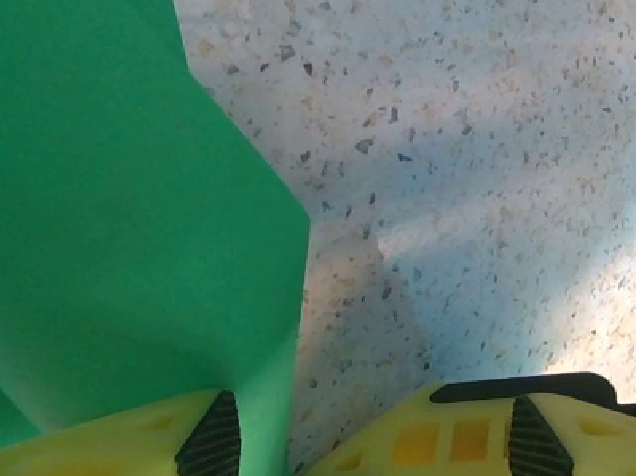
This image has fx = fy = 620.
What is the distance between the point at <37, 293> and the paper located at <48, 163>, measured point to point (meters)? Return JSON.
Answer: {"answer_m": 0.018}
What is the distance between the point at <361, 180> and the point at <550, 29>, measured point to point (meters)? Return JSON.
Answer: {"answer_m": 0.073}
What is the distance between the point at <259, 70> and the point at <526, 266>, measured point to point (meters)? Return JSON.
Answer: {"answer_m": 0.103}
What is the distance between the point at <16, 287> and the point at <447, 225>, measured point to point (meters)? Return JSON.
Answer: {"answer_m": 0.095}
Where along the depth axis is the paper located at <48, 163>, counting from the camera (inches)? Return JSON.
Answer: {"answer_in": 3.3}
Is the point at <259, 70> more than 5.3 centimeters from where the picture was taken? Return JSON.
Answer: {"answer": true}
